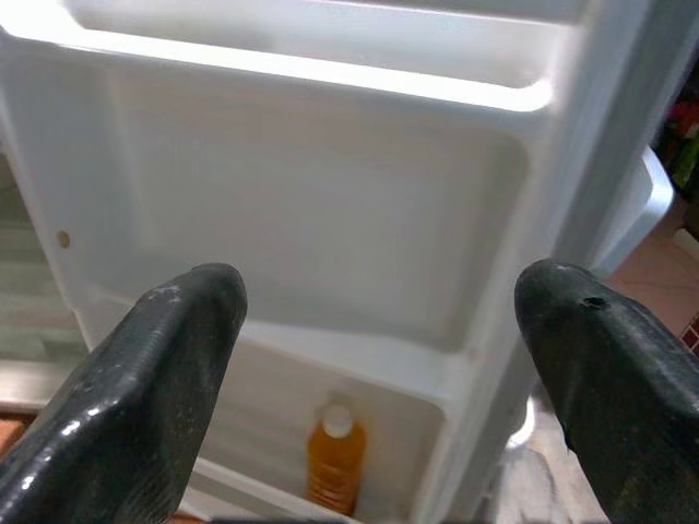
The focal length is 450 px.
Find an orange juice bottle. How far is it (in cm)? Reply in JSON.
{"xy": [339, 439], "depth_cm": 48.9}
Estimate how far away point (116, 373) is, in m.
0.059
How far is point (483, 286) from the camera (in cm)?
33.4
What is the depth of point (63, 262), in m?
0.375
